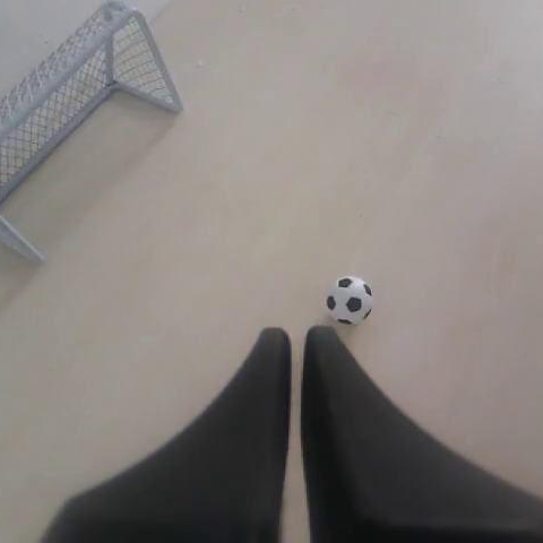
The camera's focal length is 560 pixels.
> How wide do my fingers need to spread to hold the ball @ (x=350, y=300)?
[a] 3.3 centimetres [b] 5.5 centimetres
[a] 3.3 centimetres
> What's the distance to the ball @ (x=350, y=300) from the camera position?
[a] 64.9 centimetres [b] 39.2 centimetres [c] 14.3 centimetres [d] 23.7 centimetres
[b] 39.2 centimetres
